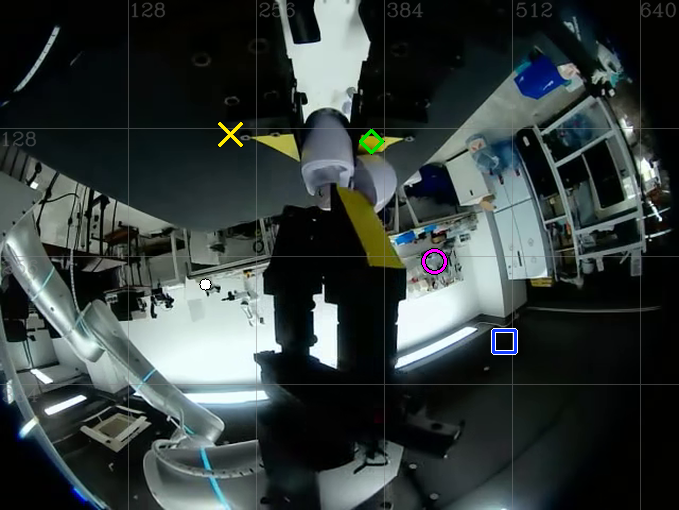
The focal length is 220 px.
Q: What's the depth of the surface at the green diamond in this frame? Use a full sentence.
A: Along the camera's viewing axis, the surface at the green diamond is 0.09 m out.
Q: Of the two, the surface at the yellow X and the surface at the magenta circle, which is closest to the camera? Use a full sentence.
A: Looking at the surface at the yellow X and the surface at the magenta circle, the camera sits closer to the surface at the yellow X.
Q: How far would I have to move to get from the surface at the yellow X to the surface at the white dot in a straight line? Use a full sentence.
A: The distance from the surface at the yellow X to the surface at the white dot is 2.38 m.
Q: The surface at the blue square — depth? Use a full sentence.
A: Relative to the camera, the surface at the blue square sits at a depth of 2.60 m.
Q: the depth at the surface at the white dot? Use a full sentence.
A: Looking through the camera, the surface at the white dot is about 2.23 m away.
